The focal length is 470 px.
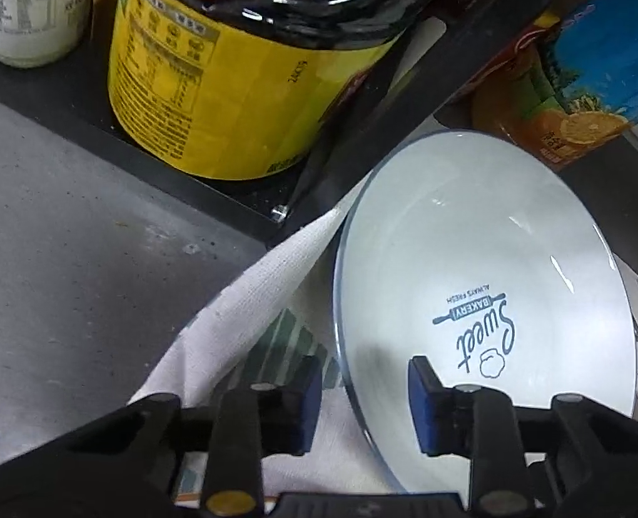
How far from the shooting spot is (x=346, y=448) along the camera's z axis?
18.1 centimetres

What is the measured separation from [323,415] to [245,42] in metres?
0.14

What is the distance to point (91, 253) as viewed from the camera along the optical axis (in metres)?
0.17

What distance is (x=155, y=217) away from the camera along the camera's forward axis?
0.609ft

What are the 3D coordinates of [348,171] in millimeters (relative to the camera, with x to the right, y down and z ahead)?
(9, -27, 140)

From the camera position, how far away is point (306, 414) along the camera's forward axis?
0.345 ft

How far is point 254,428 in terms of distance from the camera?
0.08 m

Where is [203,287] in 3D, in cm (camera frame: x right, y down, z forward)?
(-4.7, 1.1, 18.6)

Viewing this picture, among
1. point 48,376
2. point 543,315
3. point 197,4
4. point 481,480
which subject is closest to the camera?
point 481,480

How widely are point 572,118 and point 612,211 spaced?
134 mm

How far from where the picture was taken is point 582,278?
0.809 ft

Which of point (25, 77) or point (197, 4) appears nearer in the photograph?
point (197, 4)

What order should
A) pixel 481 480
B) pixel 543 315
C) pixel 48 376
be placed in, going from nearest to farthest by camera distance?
pixel 481 480
pixel 48 376
pixel 543 315

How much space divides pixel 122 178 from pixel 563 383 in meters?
0.25

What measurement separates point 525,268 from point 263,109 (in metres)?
0.19

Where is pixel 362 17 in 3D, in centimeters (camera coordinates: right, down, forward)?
(1.0, -6.3, 11.0)

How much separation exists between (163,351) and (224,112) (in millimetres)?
93

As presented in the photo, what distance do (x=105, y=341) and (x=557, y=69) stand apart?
257mm

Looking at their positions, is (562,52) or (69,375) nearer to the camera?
(69,375)

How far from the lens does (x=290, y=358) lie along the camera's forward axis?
18.6cm

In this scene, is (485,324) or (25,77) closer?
(25,77)

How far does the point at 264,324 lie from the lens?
16.0 cm

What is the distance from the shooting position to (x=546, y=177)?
0.24 m
